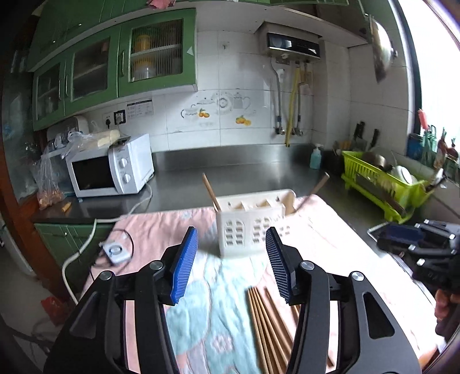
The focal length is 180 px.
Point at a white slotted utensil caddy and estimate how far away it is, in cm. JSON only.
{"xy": [250, 230], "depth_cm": 38.5}
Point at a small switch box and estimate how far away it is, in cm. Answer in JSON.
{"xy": [113, 252], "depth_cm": 38.0}
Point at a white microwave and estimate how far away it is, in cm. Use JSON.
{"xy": [112, 168], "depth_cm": 67.1}
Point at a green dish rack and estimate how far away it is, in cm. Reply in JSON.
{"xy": [382, 184], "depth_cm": 52.8}
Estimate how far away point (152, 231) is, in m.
0.507
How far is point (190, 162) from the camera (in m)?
1.096
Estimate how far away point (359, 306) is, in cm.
4.2
